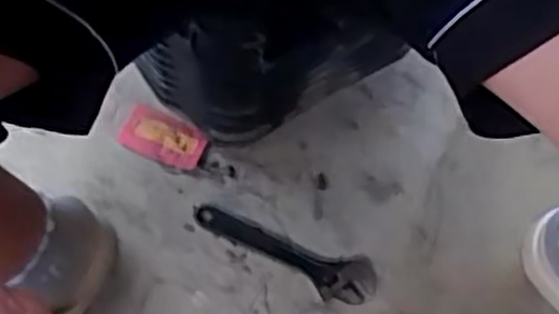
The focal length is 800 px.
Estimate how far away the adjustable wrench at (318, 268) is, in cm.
81.3
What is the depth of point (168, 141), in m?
0.841
